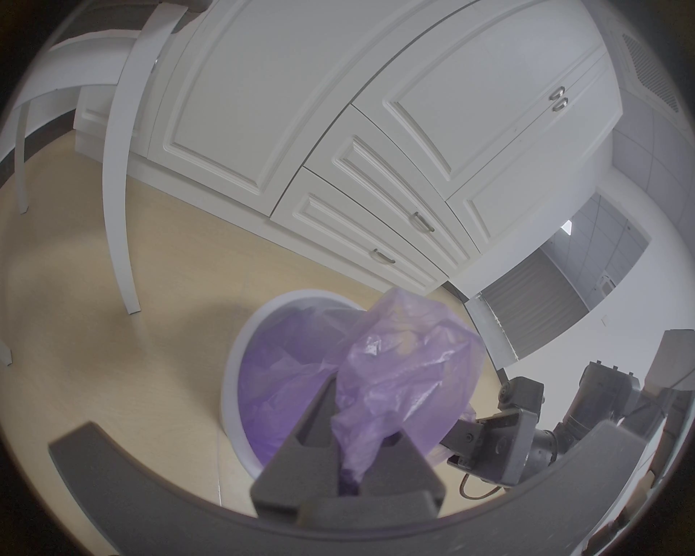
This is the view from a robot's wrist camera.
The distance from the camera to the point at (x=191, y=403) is 8.4 inches.
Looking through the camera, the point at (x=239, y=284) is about 16.5 inches away.
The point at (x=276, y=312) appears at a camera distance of 6.5 inches.
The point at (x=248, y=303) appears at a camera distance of 15.9 inches.
